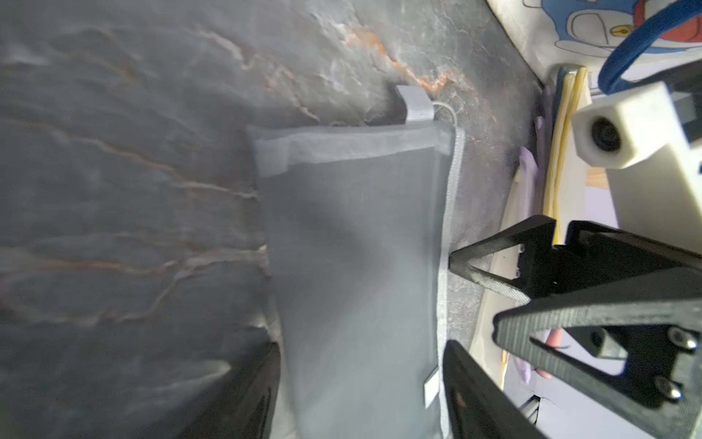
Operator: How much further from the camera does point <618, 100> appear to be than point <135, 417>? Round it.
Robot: ~0.05 m
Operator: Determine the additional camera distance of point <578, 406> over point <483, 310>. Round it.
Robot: ~0.28 m
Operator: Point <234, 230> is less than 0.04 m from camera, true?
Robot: Nope
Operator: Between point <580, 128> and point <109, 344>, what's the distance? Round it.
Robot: ~0.22 m
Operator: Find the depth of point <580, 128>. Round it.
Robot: ~0.14 m
